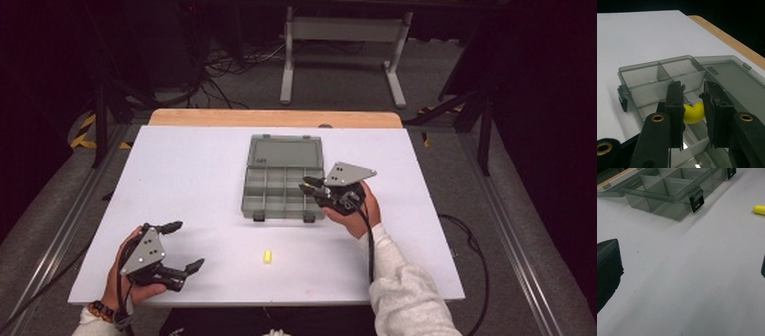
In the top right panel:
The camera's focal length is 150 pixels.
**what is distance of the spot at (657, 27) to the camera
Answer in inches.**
17.4 inches.

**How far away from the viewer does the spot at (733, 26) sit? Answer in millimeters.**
1481 millimeters.

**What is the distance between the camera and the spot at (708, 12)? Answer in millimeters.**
1345 millimeters.

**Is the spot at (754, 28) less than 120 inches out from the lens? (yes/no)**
Yes.

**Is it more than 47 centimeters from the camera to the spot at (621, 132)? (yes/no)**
No.

